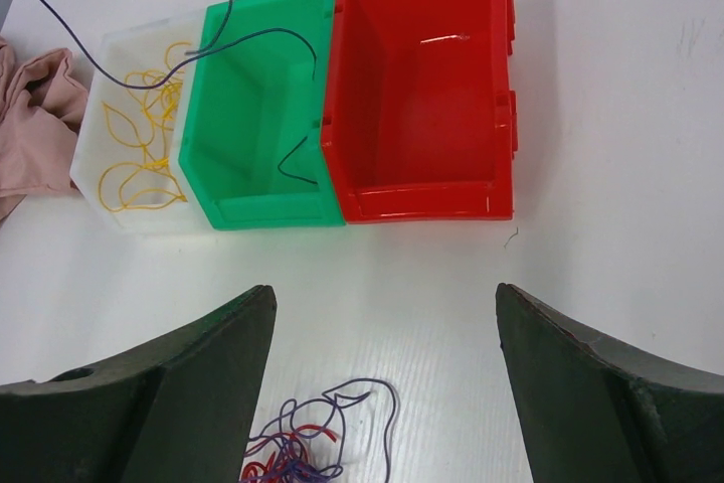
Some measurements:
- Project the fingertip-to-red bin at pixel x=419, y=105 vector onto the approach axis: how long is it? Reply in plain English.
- Still 9.2 inches.
